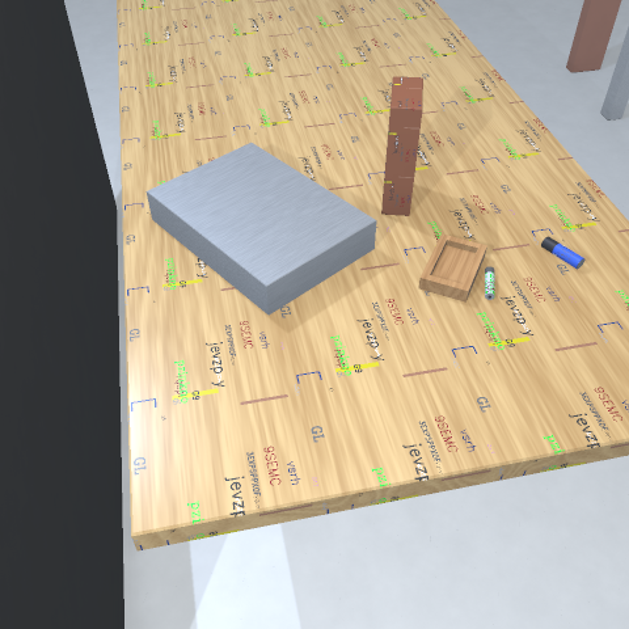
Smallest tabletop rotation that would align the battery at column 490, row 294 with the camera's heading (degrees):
10
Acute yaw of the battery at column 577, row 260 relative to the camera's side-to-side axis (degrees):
52
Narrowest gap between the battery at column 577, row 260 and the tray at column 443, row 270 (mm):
68
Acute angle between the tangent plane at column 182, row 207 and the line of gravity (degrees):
89
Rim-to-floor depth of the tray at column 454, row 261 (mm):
8
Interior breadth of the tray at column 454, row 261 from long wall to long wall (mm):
37
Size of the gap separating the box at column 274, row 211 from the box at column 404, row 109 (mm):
55
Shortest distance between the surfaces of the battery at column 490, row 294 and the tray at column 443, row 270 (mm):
6
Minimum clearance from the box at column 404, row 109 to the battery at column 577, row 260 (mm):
159
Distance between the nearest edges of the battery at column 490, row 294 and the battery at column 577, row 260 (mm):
76
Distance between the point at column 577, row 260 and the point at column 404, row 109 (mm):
256
